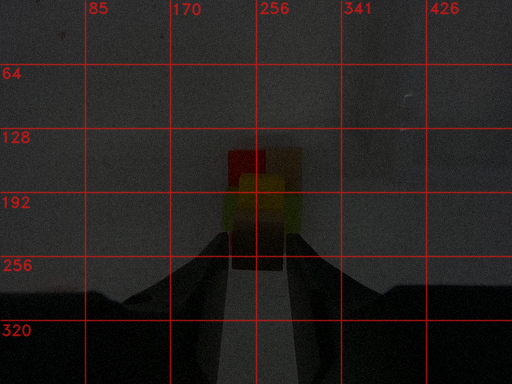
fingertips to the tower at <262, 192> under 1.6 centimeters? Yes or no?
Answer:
No.
